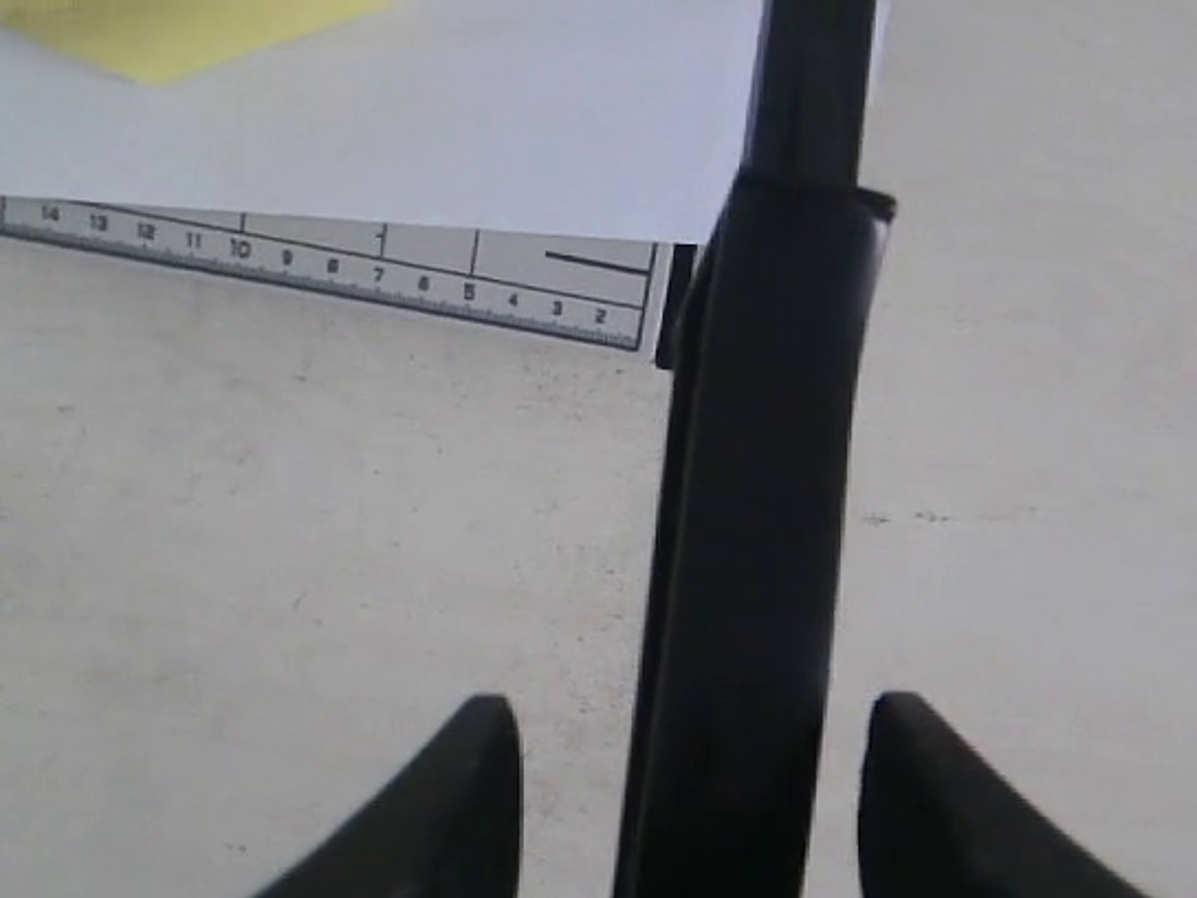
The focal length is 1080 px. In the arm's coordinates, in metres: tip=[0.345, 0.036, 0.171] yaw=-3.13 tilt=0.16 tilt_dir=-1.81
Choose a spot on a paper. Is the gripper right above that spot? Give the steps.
Paper: pixel (155, 42)
Going straight down, the gripper lands at: (696, 770)
Gap right in the image: about -0.101 m
Gap up in the image: about 0.094 m
Image right, in the arm's axes = (cos(yaw), sin(yaw)) = (cos(-3.13), sin(-3.13)) = (-1.000, -0.012)
Image up, in the arm's axes = (-sin(yaw), cos(yaw)) = (0.012, -1.000)
Move = gap right * image right + gap up * image up = -0.101 * (-1.000, -0.012) + 0.094 * (0.012, -1.000) = (0.102, -0.093) m
Target = tip + move = (0.345, 0.036) + (0.102, -0.093) = (0.447, -0.057) m
Length of the move = sqrt(0.102^2 + (-0.093)^2) = 0.138 m
Lined up (within 0.02 m)? 0.138 >= 0.02, so no
